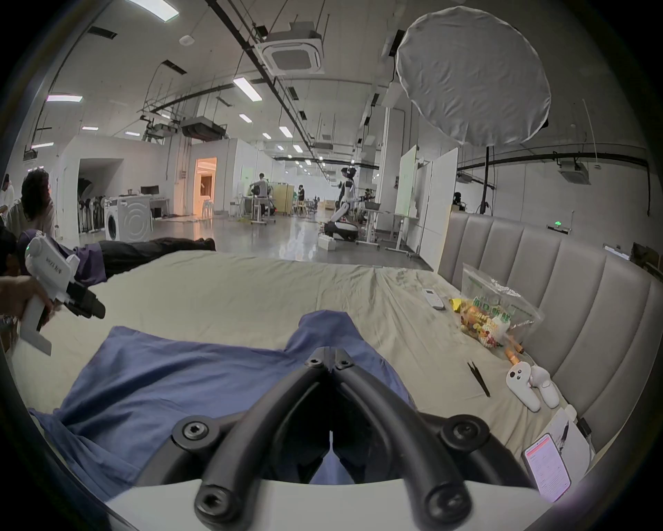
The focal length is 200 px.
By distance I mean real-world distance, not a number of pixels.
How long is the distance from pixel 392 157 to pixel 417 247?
10.748 ft

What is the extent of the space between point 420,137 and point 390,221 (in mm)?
3183

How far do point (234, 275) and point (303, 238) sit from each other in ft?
10.93

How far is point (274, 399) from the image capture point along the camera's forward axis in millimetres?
61

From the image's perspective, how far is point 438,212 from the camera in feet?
8.42

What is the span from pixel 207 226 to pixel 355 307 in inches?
204.86

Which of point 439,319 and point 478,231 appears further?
point 478,231

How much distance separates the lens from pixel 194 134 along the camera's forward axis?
4.63 meters

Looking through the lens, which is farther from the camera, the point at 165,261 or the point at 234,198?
the point at 234,198

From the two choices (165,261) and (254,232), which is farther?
(254,232)

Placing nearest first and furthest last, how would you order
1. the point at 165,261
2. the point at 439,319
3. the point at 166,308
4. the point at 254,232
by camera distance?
the point at 166,308 → the point at 439,319 → the point at 165,261 → the point at 254,232

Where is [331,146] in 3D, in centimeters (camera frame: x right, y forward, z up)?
(-1.2, 655.9, 452.0)

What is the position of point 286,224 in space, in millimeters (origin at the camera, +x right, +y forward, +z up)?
(-1263, 5313, 1144)

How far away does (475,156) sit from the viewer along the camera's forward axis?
19.236 ft

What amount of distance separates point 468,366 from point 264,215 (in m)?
6.67

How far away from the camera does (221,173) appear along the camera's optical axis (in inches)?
229.96

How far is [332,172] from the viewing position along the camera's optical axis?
6632 millimetres

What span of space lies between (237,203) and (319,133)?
13.630 feet

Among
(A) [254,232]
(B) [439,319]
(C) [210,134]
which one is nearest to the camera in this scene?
(B) [439,319]

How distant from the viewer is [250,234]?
3971 millimetres

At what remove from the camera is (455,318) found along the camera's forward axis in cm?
54.3

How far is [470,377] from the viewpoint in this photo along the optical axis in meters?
0.31

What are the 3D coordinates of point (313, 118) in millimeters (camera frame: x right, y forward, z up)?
(-717, 6169, 5662)
